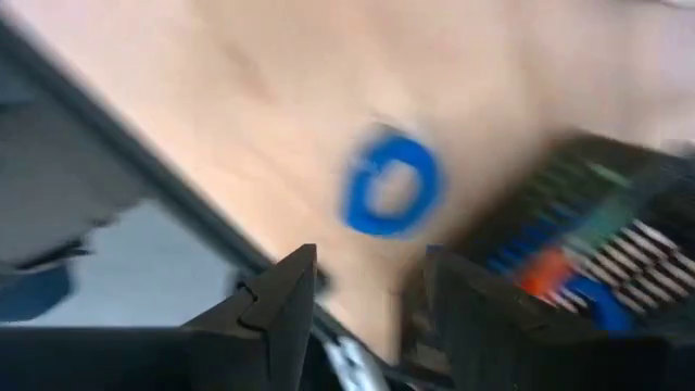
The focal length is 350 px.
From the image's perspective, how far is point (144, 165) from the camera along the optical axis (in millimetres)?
160

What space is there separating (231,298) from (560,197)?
0.540 feet

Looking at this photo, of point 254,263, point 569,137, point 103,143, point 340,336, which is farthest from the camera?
point 340,336

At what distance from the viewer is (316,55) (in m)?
0.140

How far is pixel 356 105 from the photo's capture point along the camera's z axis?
6.08 inches

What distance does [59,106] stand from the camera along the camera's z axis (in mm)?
140

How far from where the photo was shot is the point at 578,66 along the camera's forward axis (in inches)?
6.12

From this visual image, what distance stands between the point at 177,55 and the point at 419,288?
0.184 meters

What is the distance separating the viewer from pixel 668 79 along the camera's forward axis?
6.47 inches

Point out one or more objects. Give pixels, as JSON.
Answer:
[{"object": "black mesh basket", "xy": [588, 250]}]

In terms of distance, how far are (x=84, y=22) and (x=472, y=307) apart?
6.16 inches

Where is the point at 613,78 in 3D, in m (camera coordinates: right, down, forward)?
(0.123, -0.055, 0.161)

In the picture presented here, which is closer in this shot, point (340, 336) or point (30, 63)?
point (30, 63)

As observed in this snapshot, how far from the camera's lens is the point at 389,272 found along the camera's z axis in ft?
0.728

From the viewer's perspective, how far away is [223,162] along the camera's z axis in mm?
163

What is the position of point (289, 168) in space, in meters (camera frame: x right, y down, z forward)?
(-0.027, -0.014, 0.170)

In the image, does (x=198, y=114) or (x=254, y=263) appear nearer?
(x=198, y=114)

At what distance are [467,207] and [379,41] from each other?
0.105 m
